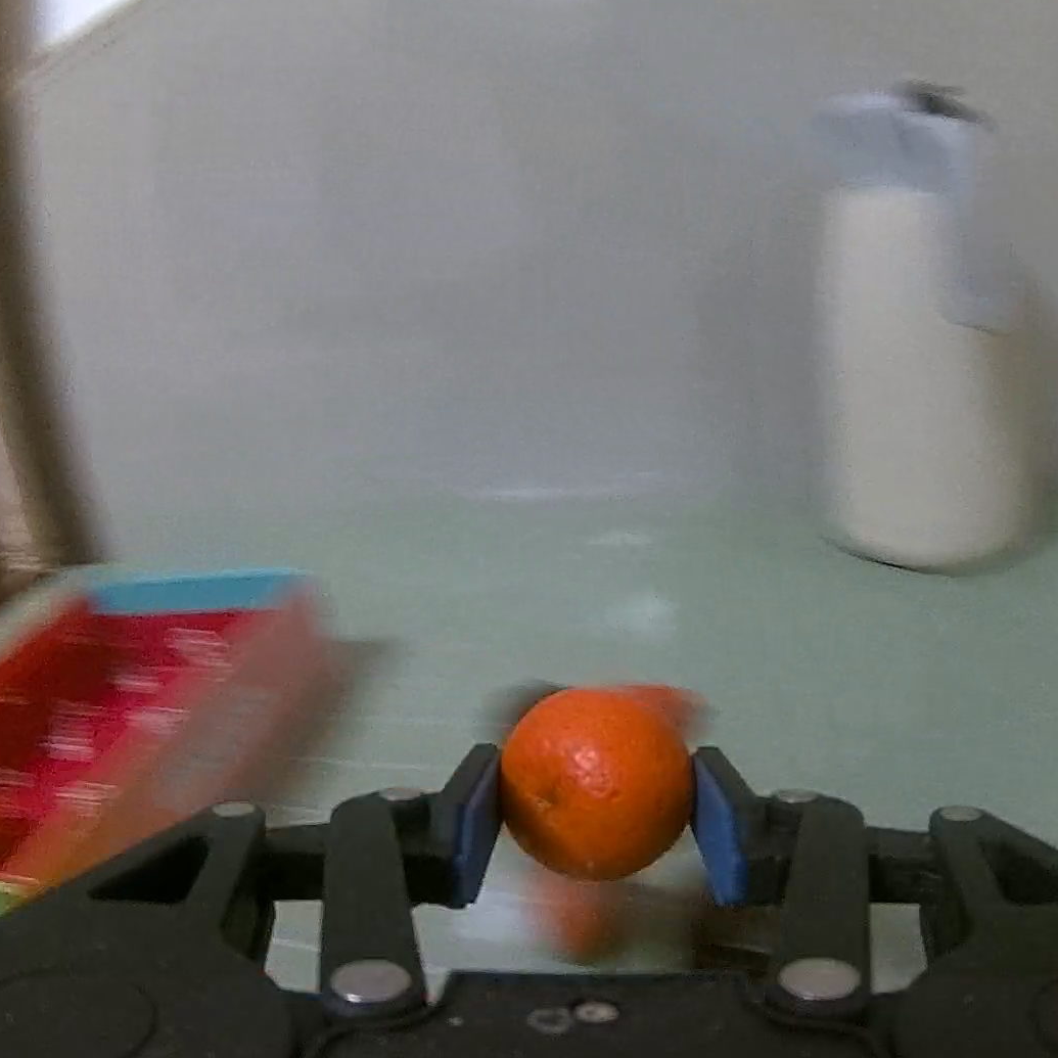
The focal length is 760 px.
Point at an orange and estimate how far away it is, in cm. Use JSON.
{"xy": [591, 799], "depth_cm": 11.9}
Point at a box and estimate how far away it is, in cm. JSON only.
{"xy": [67, 744], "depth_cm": 32.6}
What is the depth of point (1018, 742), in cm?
25.2
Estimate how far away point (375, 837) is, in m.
0.085
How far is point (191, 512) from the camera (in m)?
0.653
